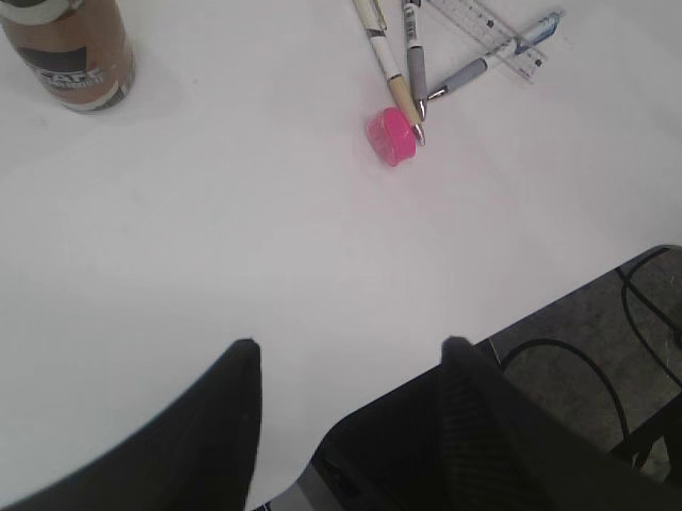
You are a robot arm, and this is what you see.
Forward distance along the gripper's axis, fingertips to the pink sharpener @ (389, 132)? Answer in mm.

261 millimeters.

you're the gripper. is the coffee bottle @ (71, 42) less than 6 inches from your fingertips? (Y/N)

N.

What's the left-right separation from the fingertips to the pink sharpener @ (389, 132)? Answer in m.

0.028 meters right.

